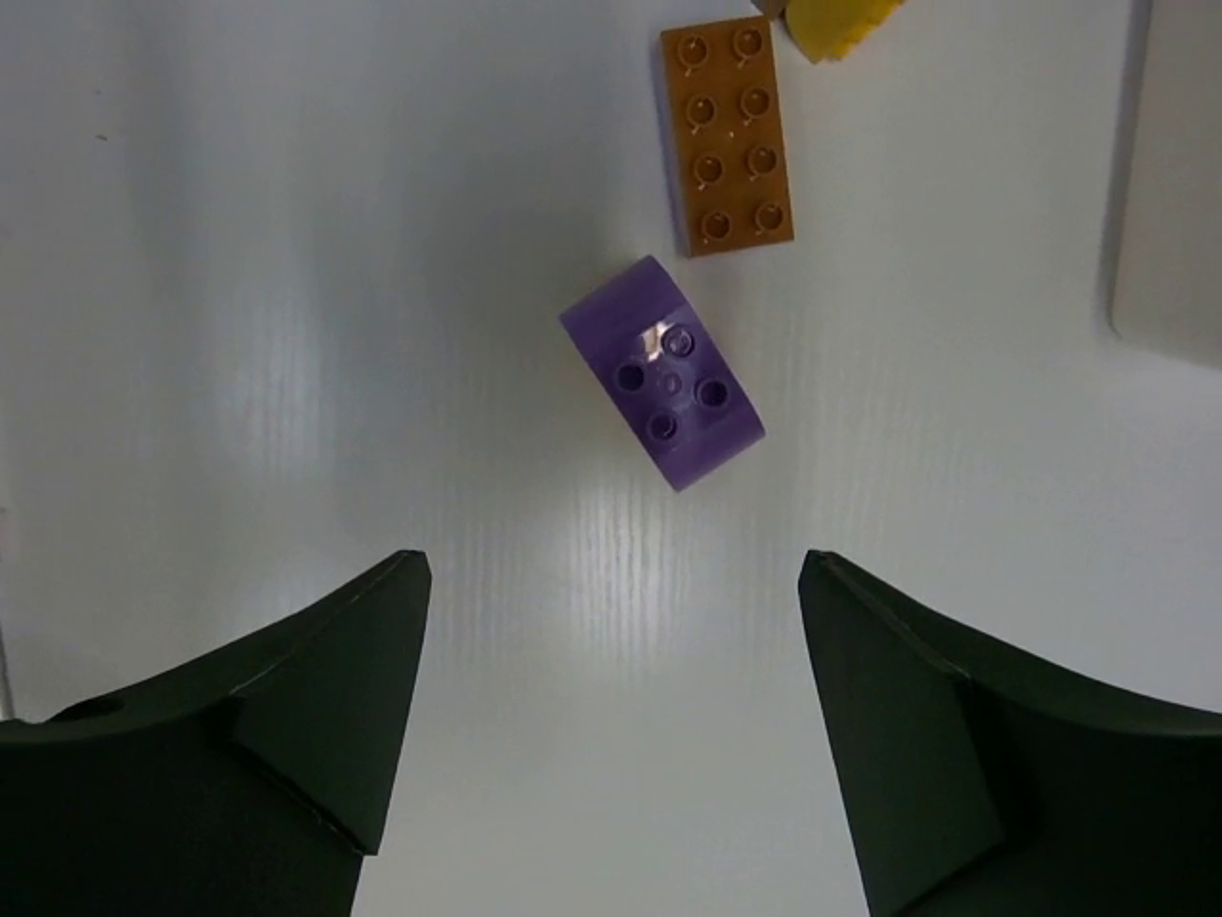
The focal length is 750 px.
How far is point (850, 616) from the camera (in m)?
0.12
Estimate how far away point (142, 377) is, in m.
0.24
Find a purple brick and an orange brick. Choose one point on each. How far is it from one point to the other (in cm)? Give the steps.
Purple brick: at (667, 373), depth ≈ 19.8 cm
Orange brick: at (726, 134), depth ≈ 21.5 cm
Gap across the image ≈ 7.3 cm
Depth gap = 21.5 − 19.8 = 1.7 cm
Total distance = √(gap across the image² + depth gap²) = √(7.3² + 1.7²) = 7.5 cm
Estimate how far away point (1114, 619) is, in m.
0.29
